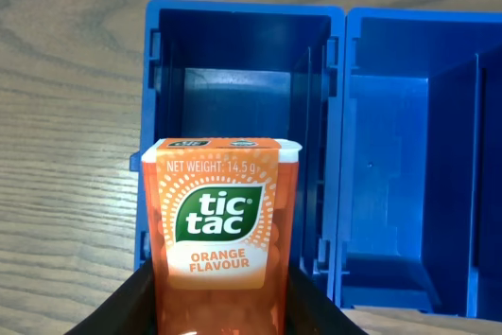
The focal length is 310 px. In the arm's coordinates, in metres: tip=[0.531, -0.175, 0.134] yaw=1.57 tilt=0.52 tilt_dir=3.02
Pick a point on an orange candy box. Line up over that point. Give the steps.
Orange candy box: pixel (221, 230)
Going straight down, the gripper lands at: (215, 279)
Gap right in the image ≈ 0.001 m
Gap up in the image ≈ 0.019 m
Image right, in the arm's axes = (cos(yaw), sin(yaw)) = (cos(1.57), sin(1.57)) = (0.001, 1.000)
Image up, in the arm's axes = (-sin(yaw), cos(yaw)) = (-1.000, 0.001)
Move = gap right · image right + gap up · image up = 0.001 · (0.001, 1.000) + 0.019 · (-1.000, 0.001) = (-0.019, 0.001) m
Target = tip + move = (0.531, -0.175) + (-0.019, 0.001) = (0.512, -0.174) m
Distance to move = √((-0.019)² + 0.001²) = 0.019 m
Lined up already (within 0.02 m)? 0.019 < 0.02, so yes
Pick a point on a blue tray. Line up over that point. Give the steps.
Blue tray: pixel (240, 98)
Going straight down, the gripper lands at: (215, 279)
Gap right in the image ≈ 0.018 m
Gap up in the image ≈ 0.090 m
Image right, in the arm's axes = (cos(yaw), sin(yaw)) = (cos(1.57), sin(1.57)) = (0.001, 1.000)
Image up, in the arm's axes = (-sin(yaw), cos(yaw)) = (-1.000, 0.001)
Move = gap right · image right + gap up · image up = 0.018 · (0.001, 1.000) + 0.090 · (-1.000, 0.001) = (-0.090, 0.018) m
Target = tip + move = (0.531, -0.175) + (-0.090, 0.018) = (0.441, -0.157) m
Distance to move = √((-0.090)² + 0.018²) = 0.092 m
Lined up already (within 0.02 m)? 0.092 ≥ 0.02, so no
